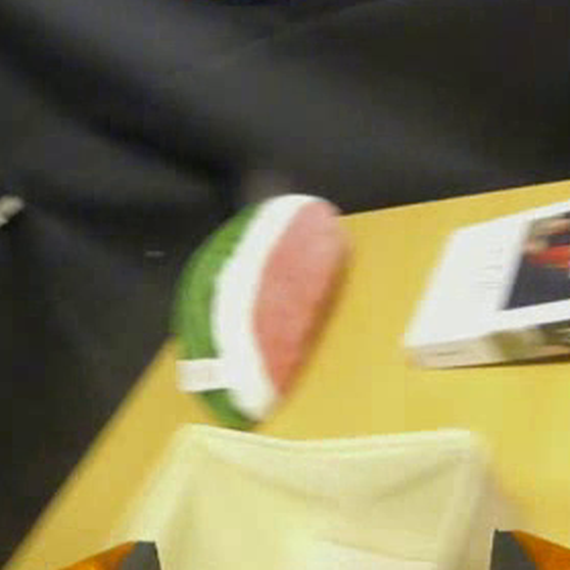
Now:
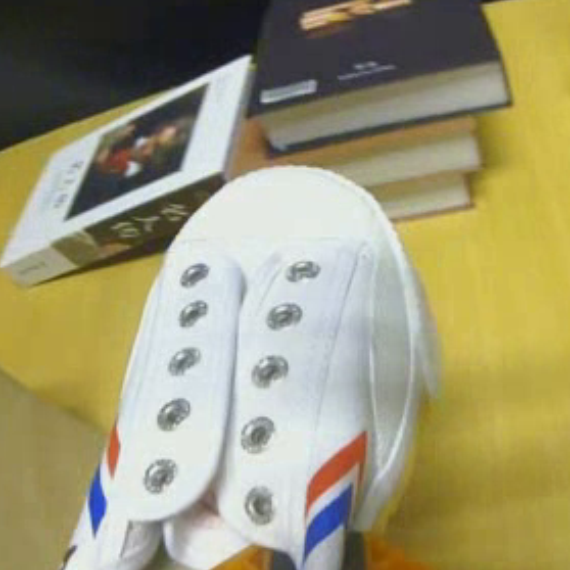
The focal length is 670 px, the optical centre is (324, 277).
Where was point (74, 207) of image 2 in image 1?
[510, 298]
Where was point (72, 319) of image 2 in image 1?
[490, 419]
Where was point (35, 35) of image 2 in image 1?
[433, 97]
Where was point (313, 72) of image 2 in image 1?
out of view
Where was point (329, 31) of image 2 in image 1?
out of view
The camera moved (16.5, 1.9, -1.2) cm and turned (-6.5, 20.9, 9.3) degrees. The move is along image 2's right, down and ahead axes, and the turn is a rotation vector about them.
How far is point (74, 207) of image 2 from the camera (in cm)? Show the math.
In image 1: (510, 298)
Lens distortion: too large to triangulate
Depth by eye ≈ 54.2 cm
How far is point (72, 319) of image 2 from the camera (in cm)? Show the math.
In image 1: (490, 419)
Lens distortion: too large to triangulate
Depth by eye ≈ 53.0 cm
